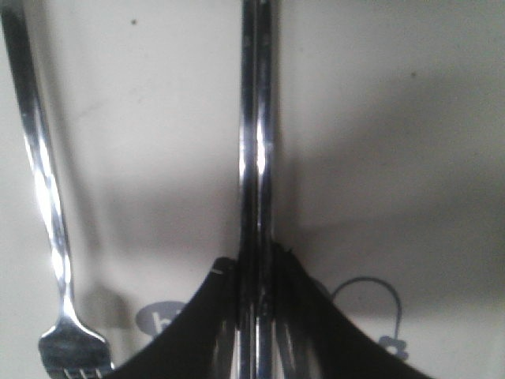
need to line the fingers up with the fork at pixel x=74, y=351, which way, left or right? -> left
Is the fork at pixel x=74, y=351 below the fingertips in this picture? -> yes
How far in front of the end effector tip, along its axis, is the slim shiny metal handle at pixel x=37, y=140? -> about 1.6 cm
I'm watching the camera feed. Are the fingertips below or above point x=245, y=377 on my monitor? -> above
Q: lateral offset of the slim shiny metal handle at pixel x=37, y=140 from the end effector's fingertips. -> left by 6.7 cm
